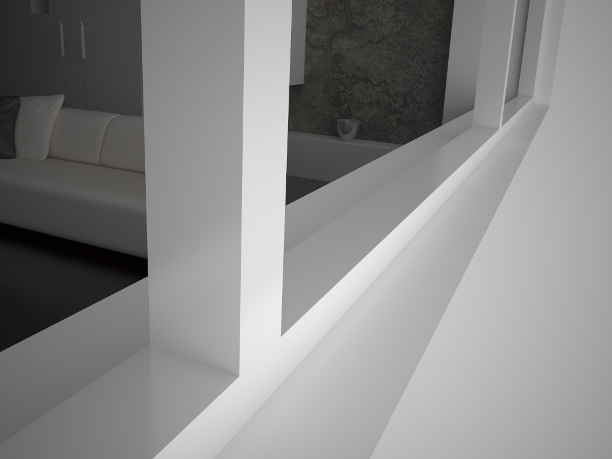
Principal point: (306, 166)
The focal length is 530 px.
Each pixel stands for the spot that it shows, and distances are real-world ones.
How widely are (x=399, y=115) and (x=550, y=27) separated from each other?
1443 millimetres

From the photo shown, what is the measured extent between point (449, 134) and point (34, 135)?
2.92m

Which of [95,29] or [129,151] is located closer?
[129,151]

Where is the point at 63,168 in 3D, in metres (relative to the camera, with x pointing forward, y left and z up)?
(3.51, 1.62, -0.01)

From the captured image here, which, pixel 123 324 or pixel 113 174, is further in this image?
pixel 113 174

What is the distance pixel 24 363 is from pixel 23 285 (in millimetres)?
2358

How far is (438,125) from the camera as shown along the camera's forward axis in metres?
4.68

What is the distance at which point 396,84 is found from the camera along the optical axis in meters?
4.79

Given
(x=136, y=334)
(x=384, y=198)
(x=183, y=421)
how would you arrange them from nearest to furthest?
1. (x=183, y=421)
2. (x=136, y=334)
3. (x=384, y=198)

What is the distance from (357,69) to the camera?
16.2ft

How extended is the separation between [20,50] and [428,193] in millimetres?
6796

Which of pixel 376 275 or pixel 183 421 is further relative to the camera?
pixel 376 275

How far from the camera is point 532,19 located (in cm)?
389

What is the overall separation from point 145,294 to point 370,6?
439cm

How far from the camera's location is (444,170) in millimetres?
1397

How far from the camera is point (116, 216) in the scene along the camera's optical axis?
9.47ft

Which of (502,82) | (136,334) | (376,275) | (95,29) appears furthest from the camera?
(95,29)

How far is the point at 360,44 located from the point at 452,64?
37.7 inches

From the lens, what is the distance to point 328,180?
4959mm

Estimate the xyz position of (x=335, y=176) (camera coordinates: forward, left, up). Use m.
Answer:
(4.92, -0.28, -0.10)

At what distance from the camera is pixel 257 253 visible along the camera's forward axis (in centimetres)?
50

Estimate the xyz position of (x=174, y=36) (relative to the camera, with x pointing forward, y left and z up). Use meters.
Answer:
(0.46, 0.12, 0.11)

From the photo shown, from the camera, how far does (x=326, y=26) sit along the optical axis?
16.4ft
